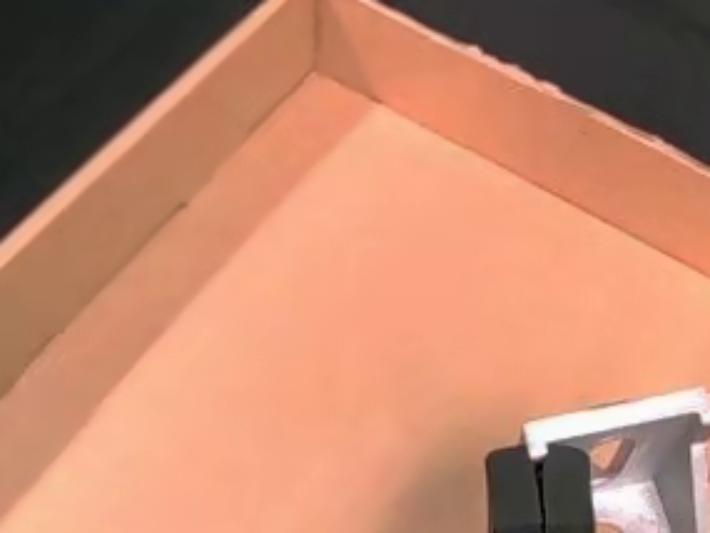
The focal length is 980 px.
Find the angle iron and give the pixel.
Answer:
[643,439]

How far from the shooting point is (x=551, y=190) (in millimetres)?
291

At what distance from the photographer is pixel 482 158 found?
29.9 centimetres

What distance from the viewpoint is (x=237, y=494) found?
0.244m

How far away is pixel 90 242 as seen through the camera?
0.254 meters

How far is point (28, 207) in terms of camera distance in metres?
0.286

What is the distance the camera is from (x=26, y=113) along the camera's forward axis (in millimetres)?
302

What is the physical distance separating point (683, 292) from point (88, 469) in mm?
164

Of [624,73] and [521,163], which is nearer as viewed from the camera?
[521,163]

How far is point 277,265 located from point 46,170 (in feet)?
0.246

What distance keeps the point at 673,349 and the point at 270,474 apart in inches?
4.44

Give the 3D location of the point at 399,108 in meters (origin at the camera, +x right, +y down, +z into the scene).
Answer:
(0.014, -0.049, 0.304)

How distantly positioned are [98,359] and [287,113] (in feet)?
0.307

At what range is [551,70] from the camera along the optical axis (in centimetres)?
32.2

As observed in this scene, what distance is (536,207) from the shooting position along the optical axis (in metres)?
0.290

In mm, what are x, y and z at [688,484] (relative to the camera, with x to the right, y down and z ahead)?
(59, 39, 175)

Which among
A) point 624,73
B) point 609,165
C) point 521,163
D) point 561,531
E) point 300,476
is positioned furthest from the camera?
point 624,73
